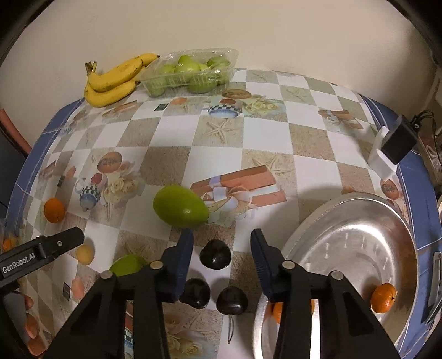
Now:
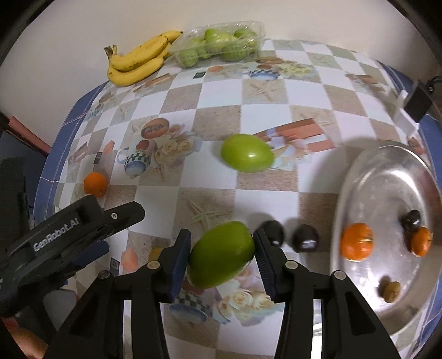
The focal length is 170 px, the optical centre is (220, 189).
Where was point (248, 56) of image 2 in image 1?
[215, 88]
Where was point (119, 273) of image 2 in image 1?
[70, 298]
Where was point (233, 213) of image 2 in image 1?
hidden
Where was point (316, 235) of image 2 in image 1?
[243, 299]
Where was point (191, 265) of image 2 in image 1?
hidden
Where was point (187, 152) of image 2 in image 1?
[131, 194]
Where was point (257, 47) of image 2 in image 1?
[225, 79]
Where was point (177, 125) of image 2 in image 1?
[128, 162]
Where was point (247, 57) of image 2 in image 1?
[214, 89]
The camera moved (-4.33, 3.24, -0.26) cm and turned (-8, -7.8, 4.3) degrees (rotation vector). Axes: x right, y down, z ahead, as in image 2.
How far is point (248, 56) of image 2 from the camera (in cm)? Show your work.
Same point in image 1: (215, 88)
Lens distortion: too large to triangulate
Depth by eye: about 24.2 cm
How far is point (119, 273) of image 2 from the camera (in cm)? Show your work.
Same point in image 1: (70, 298)
Lens distortion: too large to triangulate
Depth by eye: about 17.4 cm
